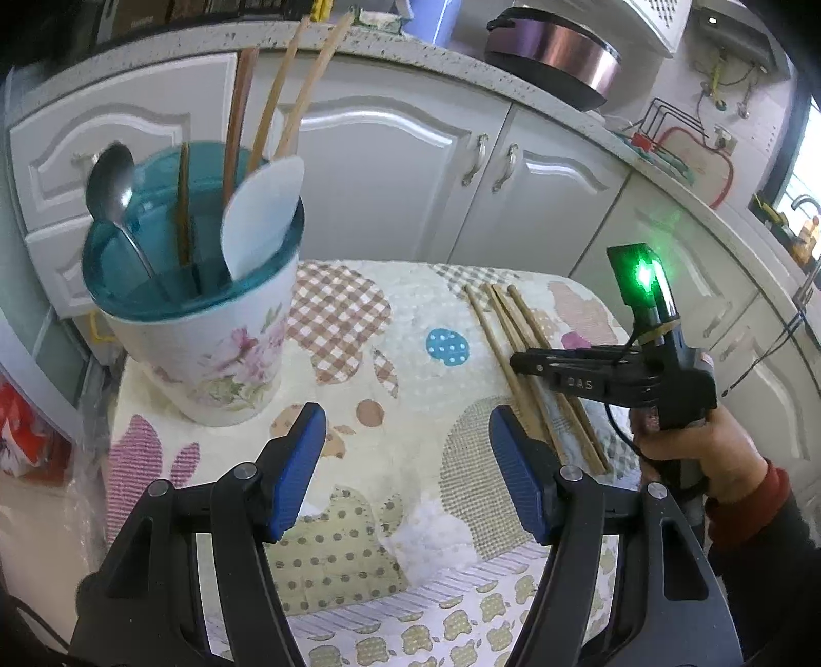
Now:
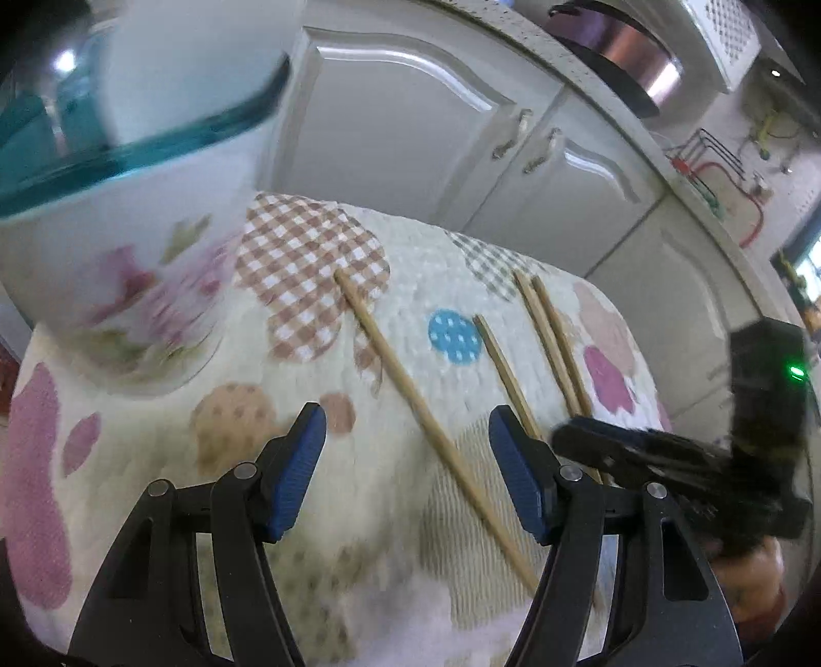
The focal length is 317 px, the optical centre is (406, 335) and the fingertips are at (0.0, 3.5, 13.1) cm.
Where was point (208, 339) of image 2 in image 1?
[275, 376]
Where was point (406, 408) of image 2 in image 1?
[418, 403]
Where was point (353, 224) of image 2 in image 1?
[355, 276]
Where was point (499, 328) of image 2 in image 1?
[482, 333]
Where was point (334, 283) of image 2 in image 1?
[351, 324]
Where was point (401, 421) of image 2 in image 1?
[417, 412]
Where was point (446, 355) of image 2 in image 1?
[442, 362]
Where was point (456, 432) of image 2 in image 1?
[458, 415]
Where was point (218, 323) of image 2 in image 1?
[280, 365]
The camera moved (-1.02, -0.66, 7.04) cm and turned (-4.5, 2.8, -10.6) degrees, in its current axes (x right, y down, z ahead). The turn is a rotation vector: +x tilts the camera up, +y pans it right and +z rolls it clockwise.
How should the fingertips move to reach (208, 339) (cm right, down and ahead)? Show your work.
In image 1: (275, 376)
Lens distortion: too large to triangulate
Estimated depth: about 11.8 cm
Right of the camera: about -8.6 cm
Down from the camera: about 0.2 cm
Offset = (right, down, depth) - fingertips = (-8.6, 0.2, 11.8) - (0.0, 3.5, 13.1) = (-8.6, -3.3, -1.3) cm
Between the fingers? no
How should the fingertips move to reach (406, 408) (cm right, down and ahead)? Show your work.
In image 1: (418, 403)
Lens distortion: small
Without the rotation = (418, 403) rotated by (4.5, -2.8, 10.6) degrees = (392, 377)
Parallax in y = 377 - 408 = -31 px
Pixels from centre = 377 - 335 = 42 px
Depth = (focal length * move down - pixels from centre * move ahead) / parallax = (317 * (-0.66) - 42 * 7.04) / (-31) = (-209.22 - 295.68) / (-31) = -504.9 / (-31) = 16.3 cm
Right of the camera = (x - centre x) * depth / focal length = (406 - 406) * 16.3 / 317 = 0.0 cm
Down from the camera = (y - centre y) * depth / focal length = (408 - 335) * 16.3 / 317 = 3.8 cm
Offset = (right, down, depth) - fingertips = (0.0, 3.8, 16.3) - (0.0, 3.5, 13.1) = (0.0, 0.3, 3.2) cm
Between the fingers? no
